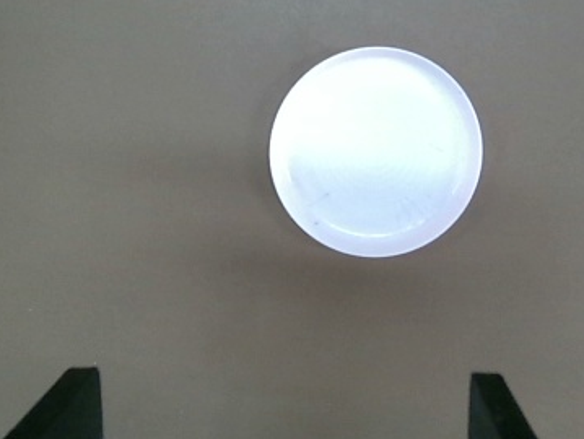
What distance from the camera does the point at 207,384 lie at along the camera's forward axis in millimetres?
620

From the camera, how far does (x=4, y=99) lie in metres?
0.561

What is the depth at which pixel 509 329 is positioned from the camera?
0.588 metres

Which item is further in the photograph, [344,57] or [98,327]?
[98,327]

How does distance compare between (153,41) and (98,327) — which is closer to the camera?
(153,41)

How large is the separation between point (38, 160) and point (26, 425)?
485 millimetres

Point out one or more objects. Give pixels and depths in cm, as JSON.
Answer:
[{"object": "white plate", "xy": [376, 155], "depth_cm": 54.8}]

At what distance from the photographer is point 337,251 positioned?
56.4 cm

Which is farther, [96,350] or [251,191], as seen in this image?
[96,350]

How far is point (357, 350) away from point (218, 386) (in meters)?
0.136

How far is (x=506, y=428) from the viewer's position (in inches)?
4.85

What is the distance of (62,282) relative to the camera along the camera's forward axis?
1.975ft

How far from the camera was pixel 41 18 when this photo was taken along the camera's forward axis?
541mm

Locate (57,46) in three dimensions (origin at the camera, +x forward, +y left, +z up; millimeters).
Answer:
(547, 203, 151)

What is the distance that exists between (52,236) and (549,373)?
48.0 centimetres

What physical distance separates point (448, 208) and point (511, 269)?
87 mm

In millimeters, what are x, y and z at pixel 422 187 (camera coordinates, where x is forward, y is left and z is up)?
(555, -116, 29)

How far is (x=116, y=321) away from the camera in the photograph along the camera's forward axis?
1.998 ft
